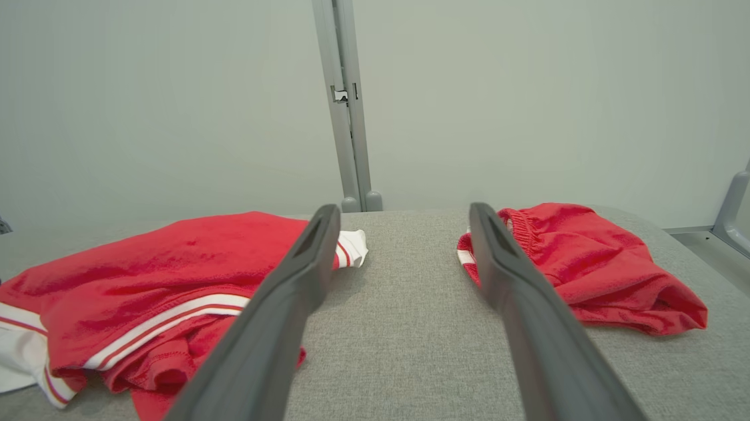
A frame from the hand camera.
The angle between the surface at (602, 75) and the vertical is 1°.
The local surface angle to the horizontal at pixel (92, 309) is 9°.
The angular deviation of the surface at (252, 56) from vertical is 1°.
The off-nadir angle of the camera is 60°.
